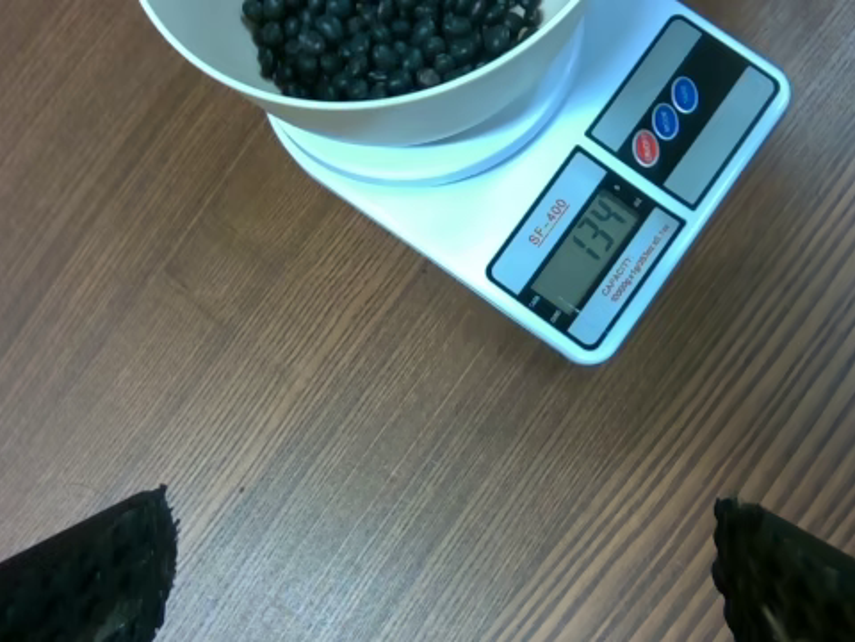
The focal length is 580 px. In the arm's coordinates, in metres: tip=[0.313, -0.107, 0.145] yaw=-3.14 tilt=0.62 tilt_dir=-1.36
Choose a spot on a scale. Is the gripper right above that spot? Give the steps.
Scale: at (556, 204)
Going straight down, the gripper lands at: (508, 456)
Offset right in the image ~ 0.021 m
Offset up in the image ~ 0.104 m
Image right, in the arm's axes = (cos(yaw), sin(yaw)) = (cos(-3.14), sin(-3.14)) = (-1.000, -0.002)
Image up, in the arm's axes = (-sin(yaw), cos(yaw)) = (0.002, -1.000)
Move = offset right * image right + offset up * image up = 0.021 * (-1.000, -0.002) + 0.104 * (0.002, -1.000) = (-0.021, -0.104) m
New position = tip + move = (0.313, -0.107) + (-0.021, -0.104) = (0.292, -0.211) m
Distance to move = sqrt((-0.021)**2 + (-0.104)**2) = 0.106 m
Lined up (within 0.02 m)? 0.106 >= 0.02, so no
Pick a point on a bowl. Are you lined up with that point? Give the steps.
Bowl: at (410, 118)
Going straight down, the gripper lands at: (508, 456)
Offset right in the image ~ -0.025 m
Offset up in the image ~ 0.108 m
Image right, in the arm's axes = (cos(yaw), sin(yaw)) = (cos(-3.14), sin(-3.14)) = (-1.000, -0.002)
Image up, in the arm's axes = (-sin(yaw), cos(yaw)) = (0.002, -1.000)
Move = offset right * image right + offset up * image up = -0.025 * (-1.000, -0.002) + 0.108 * (0.002, -1.000) = (0.025, -0.108) m
New position = tip + move = (0.313, -0.107) + (0.025, -0.108) = (0.338, -0.215) m
Distance to move = sqrt(0.025**2 + (-0.108)**2) = 0.111 m
Lined up (within 0.02 m)? 0.111 >= 0.02, so no
